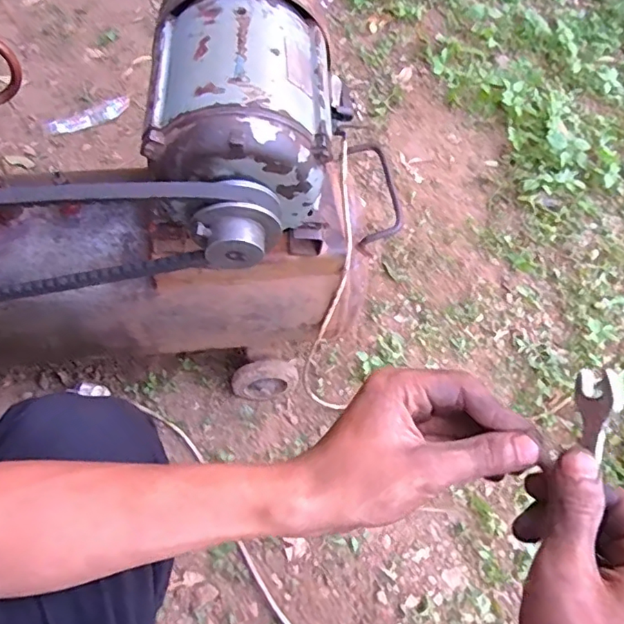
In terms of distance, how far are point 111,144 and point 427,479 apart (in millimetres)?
960

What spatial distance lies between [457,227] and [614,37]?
743 mm

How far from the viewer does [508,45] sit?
1275 mm

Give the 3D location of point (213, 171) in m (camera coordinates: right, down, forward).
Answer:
(-0.076, -0.109, 0.408)

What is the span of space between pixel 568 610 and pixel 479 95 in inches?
44.04

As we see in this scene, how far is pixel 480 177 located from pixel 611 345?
0.398 metres

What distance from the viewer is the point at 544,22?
131.8cm

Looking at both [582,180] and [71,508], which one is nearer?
[71,508]

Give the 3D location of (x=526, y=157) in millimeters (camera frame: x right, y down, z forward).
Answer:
(422, -307, 1102)

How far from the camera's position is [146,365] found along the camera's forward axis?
31.51 inches

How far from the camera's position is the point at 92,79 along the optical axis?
110.6cm

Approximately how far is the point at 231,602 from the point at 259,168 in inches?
21.66

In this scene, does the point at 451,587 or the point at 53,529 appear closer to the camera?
the point at 53,529

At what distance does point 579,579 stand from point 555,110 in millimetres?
1125

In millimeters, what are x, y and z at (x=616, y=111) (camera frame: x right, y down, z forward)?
(645, -430, 1200)

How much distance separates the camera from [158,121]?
406mm

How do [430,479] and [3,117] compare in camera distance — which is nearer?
[430,479]

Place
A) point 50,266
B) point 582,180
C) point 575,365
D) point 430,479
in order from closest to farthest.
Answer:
point 430,479 < point 50,266 < point 575,365 < point 582,180

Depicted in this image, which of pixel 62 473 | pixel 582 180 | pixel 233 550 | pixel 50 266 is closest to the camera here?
pixel 62 473

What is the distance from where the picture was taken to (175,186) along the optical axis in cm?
39.2

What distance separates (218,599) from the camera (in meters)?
0.688

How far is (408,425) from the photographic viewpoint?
0.305m

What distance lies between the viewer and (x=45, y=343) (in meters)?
0.596
